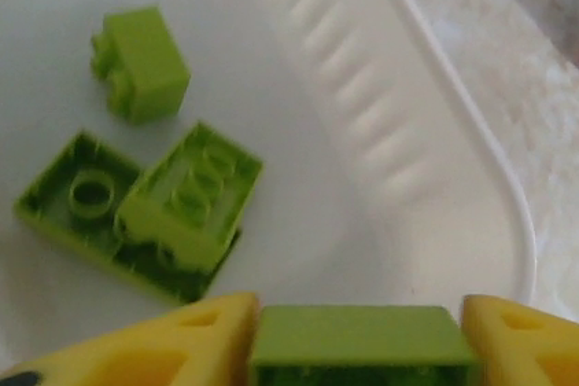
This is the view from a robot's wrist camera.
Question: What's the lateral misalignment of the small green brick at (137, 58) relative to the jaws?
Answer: 7.6cm to the left.

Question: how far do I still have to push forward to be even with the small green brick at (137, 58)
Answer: 10.6cm.

